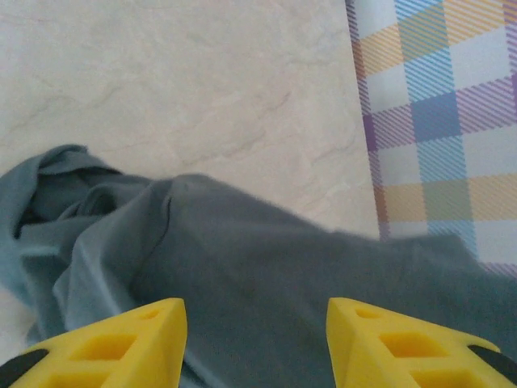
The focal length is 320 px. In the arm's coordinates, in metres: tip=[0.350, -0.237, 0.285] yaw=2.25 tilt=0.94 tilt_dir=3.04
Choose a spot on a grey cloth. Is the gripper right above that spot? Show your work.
Grey cloth: at (65, 244)
Spot straight below the gripper: (51, 270)
Error right in the image ≈ -0.007 m, ignoring height (the point only appears right of the landing spot because of the viewpoint)
Error up in the image ≈ 0.022 m
Image right, in the arm's axes = (cos(yaw), sin(yaw)) = (cos(2.25), sin(2.25)) = (-0.628, 0.778)
Image up, in the arm's axes = (-sin(yaw), cos(yaw)) = (-0.778, -0.628)
Move = error right × image right + error up × image up = -0.007 × (-0.628, 0.778) + 0.022 × (-0.778, -0.628) = (-0.013, -0.019) m
Target = tip + move = (0.350, -0.237) + (-0.013, -0.019) = (0.337, -0.256) m
Distance to move = √((-0.013)² + (-0.019)²) = 0.023 m
Lined up (within 0.02 m)? 0.023 ≥ 0.02, so no
